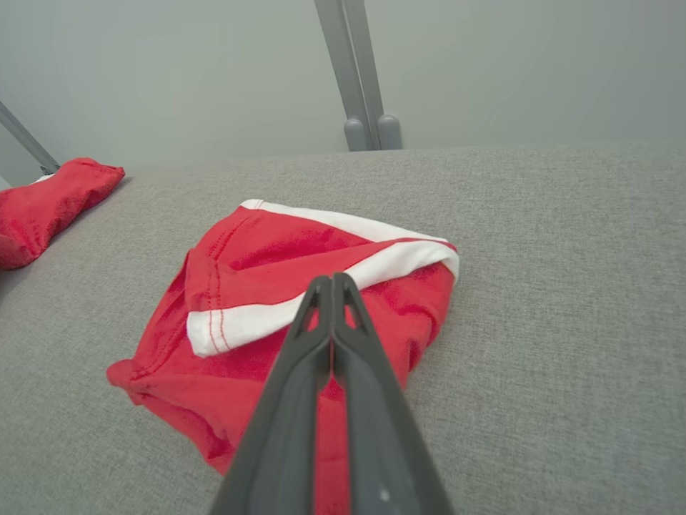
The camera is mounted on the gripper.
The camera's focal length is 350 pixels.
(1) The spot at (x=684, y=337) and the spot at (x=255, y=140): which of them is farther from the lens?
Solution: spot at (x=255, y=140)
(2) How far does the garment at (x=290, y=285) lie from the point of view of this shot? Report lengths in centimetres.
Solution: 18.8
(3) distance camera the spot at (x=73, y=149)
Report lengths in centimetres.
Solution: 98.9
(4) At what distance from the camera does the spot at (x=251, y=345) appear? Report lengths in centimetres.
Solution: 17.8
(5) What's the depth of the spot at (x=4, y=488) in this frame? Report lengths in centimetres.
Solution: 20.9
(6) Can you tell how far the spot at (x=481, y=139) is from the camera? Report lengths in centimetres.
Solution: 64.3
